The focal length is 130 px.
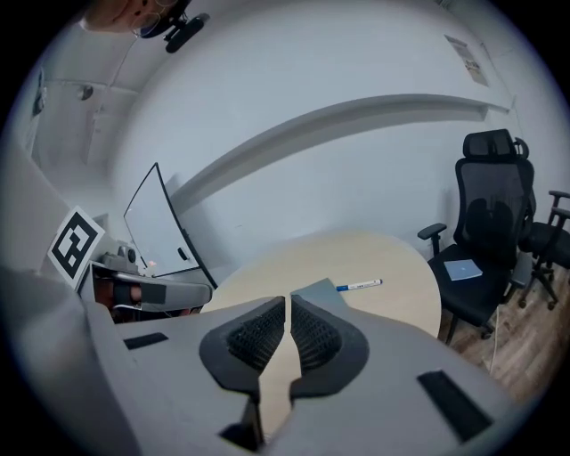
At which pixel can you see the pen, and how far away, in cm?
(358, 285), 40.1 cm

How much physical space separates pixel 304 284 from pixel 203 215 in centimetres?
118.0

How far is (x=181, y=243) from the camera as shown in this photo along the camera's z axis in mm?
944

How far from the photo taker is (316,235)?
0.956 metres

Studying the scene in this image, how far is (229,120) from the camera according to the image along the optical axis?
73.1cm

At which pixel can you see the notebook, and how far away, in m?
(312,292), 0.456 m

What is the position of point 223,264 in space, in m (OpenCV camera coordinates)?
(-0.676, 0.386, 1.343)

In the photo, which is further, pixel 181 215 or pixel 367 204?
pixel 181 215

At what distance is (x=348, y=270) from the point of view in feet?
1.623

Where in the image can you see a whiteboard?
(160,236)

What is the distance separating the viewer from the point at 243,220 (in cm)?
112.5

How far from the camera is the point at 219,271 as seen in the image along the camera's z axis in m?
1.397

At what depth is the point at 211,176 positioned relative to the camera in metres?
1.056

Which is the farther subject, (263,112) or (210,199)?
(210,199)

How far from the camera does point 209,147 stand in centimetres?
81.5

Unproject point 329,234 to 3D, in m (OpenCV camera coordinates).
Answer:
(0.287, 0.045, 0.893)

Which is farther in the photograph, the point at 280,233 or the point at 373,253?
the point at 280,233

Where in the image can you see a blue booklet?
(463, 269)

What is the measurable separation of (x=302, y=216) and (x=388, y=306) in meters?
0.804

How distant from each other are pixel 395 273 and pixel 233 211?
115.7 cm

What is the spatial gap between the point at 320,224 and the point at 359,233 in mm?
321
